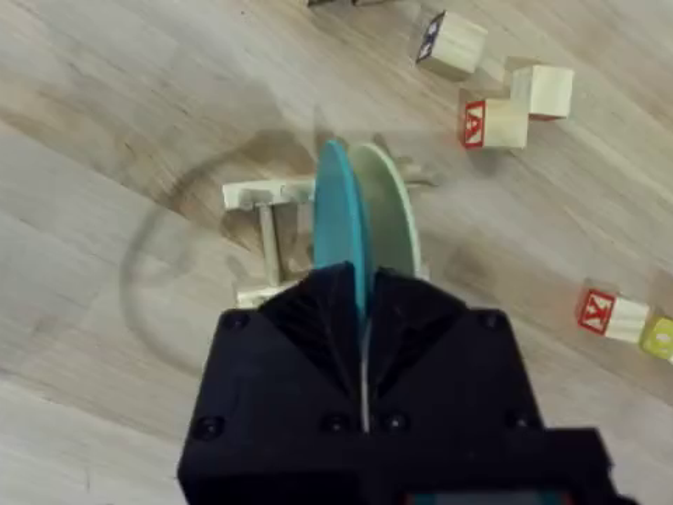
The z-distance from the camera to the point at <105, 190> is 0.311 metres.
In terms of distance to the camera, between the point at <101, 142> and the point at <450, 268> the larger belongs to the point at <450, 268>.
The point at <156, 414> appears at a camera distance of 0.339 metres.
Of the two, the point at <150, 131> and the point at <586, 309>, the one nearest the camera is the point at <150, 131>.
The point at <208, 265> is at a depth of 0.329 metres.
